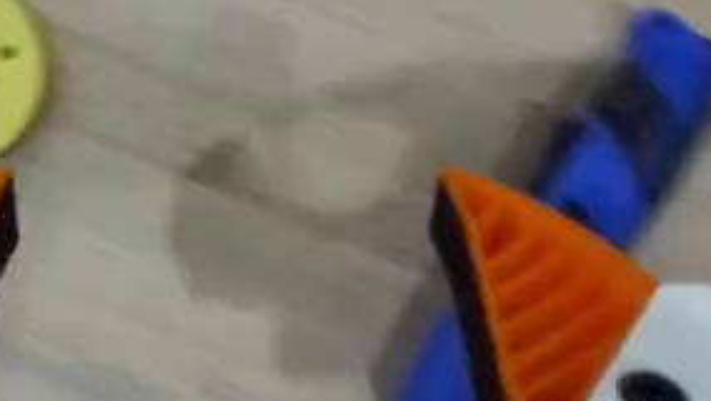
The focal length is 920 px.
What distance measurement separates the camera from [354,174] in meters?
0.421

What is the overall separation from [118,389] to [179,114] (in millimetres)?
133

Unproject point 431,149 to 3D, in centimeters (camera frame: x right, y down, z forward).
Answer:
(3.3, -2.3, 42.2)

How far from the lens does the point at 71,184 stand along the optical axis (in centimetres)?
41.3

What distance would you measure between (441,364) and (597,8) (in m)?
0.168

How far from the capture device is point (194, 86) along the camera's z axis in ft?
1.350

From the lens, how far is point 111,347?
0.423 metres

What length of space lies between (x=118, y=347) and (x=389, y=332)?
0.125m

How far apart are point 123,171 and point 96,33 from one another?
65 millimetres

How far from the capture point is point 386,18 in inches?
16.27

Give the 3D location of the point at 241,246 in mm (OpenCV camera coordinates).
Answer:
(-53, 21, 422)

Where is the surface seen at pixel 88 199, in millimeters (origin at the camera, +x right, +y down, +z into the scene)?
(-124, 0, 414)

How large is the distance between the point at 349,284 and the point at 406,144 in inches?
2.71

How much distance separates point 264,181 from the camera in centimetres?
41.9

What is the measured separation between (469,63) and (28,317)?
234 millimetres

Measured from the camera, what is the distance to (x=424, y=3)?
414 mm

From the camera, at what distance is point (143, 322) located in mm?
423

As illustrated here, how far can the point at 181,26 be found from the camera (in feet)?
1.338
